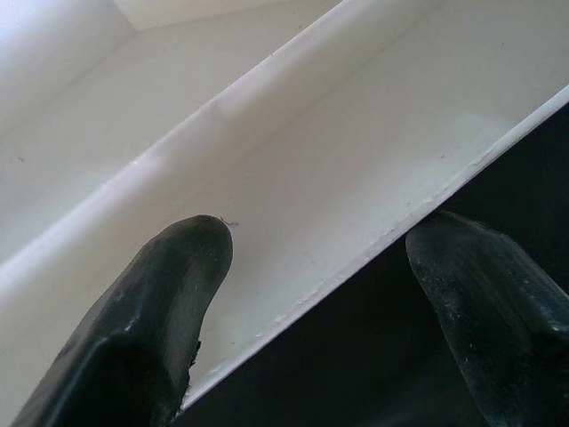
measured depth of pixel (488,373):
67 mm.
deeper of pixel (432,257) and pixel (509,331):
Pixel (432,257).
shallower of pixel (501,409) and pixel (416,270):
Pixel (501,409).
